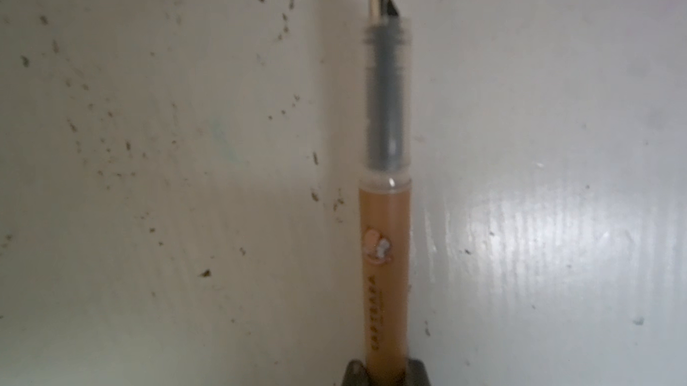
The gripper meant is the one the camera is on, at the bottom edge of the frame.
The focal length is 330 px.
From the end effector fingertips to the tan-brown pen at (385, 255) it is 1.6 inches.
